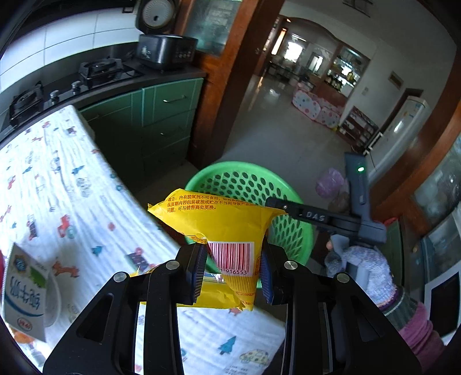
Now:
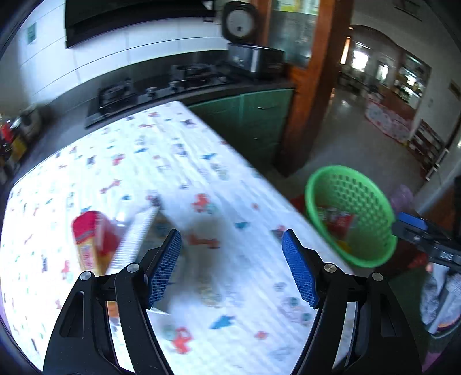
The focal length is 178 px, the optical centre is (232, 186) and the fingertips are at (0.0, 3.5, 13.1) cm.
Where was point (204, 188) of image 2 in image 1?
[67, 209]
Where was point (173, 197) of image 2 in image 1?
[44, 221]
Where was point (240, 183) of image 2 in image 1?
[99, 199]
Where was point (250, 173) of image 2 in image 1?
[111, 185]
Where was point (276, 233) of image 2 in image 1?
[132, 257]
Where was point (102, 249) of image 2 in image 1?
out of view
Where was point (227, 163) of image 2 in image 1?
[92, 176]
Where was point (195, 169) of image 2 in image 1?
[63, 187]
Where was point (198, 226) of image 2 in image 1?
[62, 253]
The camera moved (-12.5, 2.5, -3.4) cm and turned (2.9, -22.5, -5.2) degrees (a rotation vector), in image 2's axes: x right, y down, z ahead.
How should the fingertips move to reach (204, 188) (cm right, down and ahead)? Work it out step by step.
Match in image 1: (67, 209)
Lens distortion: too large to triangulate
Estimated depth ≈ 31.0 cm
Right of the camera = (x − centre x) × depth ÷ focal length = (204 − 232) × 31.0 ÷ 178 = -4.9 cm
Down from the camera = (y − centre y) × depth ÷ focal length = (188 − 186) × 31.0 ÷ 178 = 0.3 cm
From the fingertips = (right, down, depth) − fingertips = (-4.9, 0.3, 31.0) − (0.0, 3.5, 13.1) = (-4.9, -3.2, 17.9) cm
Would closing now pinch that exact spot? no
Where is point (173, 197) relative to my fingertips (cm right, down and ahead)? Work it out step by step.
Match in image 1: (44, 221)
Lens distortion: too large to triangulate
Estimated depth ≈ 29.2 cm
Right of the camera ≈ -9.9 cm
Down from the camera ≈ 1.9 cm
From the fingertips = (right, down, depth) − fingertips = (-9.9, 1.9, 29.2) − (0.0, 3.5, 13.1) = (-9.9, -1.6, 16.1) cm
Would closing now pinch that exact spot? no
